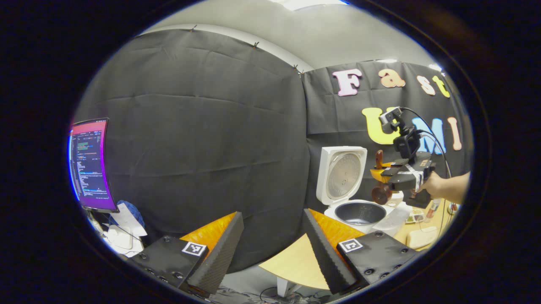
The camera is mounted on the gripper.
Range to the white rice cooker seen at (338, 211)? Depth: 0.467 m.
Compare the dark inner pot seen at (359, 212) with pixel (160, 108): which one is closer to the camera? Going with pixel (160, 108).
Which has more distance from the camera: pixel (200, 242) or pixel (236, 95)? Pixel (236, 95) is deeper.
